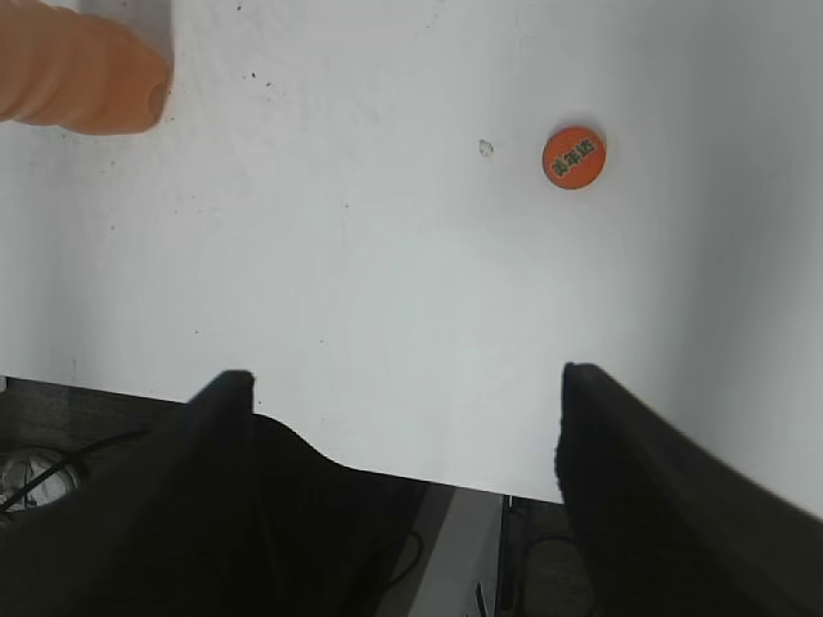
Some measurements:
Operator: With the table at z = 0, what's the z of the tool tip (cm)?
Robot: The tips are 21.3 cm up.
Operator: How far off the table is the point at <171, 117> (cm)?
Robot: It's 0.0 cm up.
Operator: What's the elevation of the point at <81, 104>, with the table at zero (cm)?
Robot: Its height is 6.0 cm.
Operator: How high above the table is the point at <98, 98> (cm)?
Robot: It's 5.3 cm up.
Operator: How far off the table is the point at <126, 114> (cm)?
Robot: Its height is 2.7 cm.
